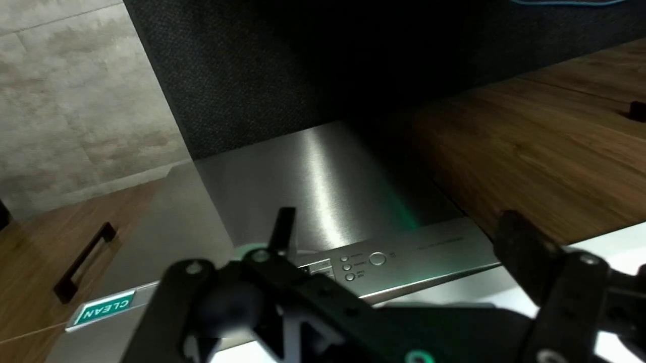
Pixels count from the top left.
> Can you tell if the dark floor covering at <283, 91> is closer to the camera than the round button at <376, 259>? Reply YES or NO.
NO.
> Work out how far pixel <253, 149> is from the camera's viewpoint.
Approximately 105.8 centimetres.
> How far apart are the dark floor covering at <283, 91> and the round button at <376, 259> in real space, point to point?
Just about 75.9 centimetres.
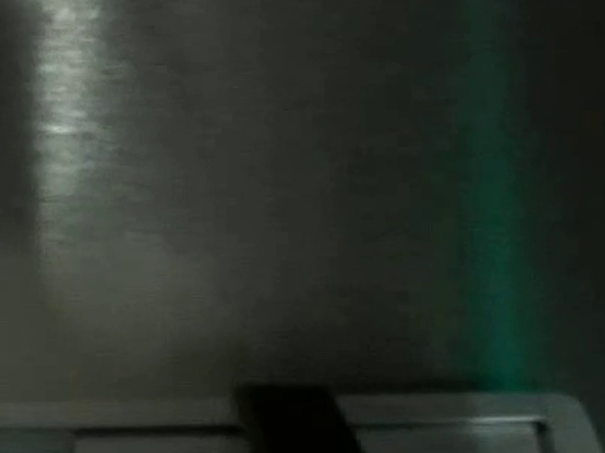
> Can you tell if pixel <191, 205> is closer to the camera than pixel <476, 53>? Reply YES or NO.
YES.
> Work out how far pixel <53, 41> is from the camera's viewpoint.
Approximately 22.0 centimetres.
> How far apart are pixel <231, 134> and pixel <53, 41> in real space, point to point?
Just about 4.0 centimetres.
